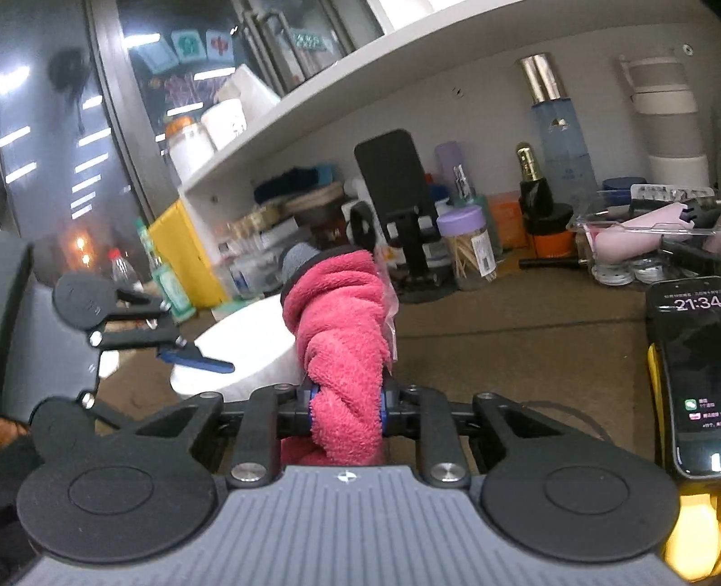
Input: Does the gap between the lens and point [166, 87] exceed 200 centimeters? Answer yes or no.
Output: No
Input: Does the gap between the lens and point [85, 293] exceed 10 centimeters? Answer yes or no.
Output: Yes
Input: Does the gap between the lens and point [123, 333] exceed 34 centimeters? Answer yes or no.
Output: No
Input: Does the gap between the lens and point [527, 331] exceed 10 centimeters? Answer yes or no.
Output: Yes
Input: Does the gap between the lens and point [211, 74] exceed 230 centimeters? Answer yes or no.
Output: No
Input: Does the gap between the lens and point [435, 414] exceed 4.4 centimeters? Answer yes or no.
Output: Yes
